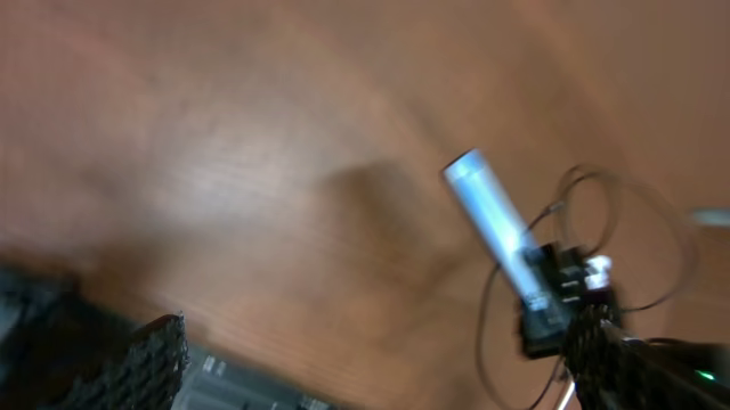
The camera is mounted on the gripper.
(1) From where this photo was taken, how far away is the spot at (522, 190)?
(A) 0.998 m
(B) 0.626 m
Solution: (B)
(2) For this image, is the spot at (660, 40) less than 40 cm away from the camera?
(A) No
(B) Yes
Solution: (A)
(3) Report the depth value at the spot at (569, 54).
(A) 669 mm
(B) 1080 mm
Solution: (A)
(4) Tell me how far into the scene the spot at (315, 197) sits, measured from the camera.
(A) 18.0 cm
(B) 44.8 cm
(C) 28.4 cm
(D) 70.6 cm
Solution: (B)
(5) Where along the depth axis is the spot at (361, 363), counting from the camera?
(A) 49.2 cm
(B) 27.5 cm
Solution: (A)
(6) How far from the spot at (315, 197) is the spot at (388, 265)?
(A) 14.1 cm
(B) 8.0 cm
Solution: (A)
